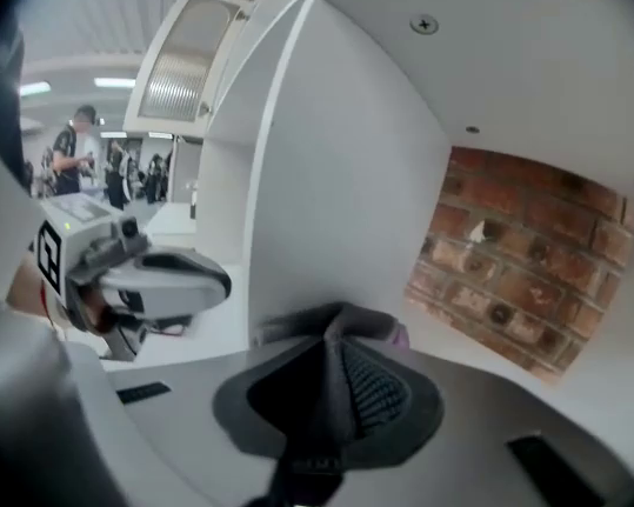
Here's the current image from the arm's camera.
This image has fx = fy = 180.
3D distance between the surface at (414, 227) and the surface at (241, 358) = 19.7 cm
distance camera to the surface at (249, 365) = 7.1 cm
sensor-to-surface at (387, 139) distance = 10.4 cm
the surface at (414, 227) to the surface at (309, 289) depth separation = 6.2 cm
